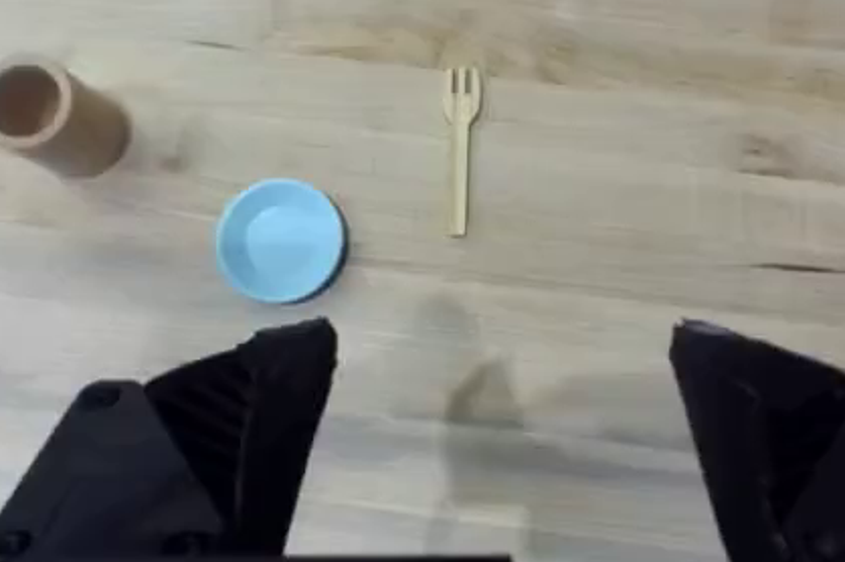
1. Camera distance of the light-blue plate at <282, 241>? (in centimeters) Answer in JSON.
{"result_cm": 46.3}
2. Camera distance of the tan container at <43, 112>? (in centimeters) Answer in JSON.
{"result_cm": 45.8}
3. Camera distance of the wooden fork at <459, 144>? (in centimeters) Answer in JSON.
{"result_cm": 47.2}
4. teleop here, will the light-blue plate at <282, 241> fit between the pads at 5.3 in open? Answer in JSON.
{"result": true}
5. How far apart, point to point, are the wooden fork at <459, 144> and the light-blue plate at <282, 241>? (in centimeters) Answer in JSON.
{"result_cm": 12.8}
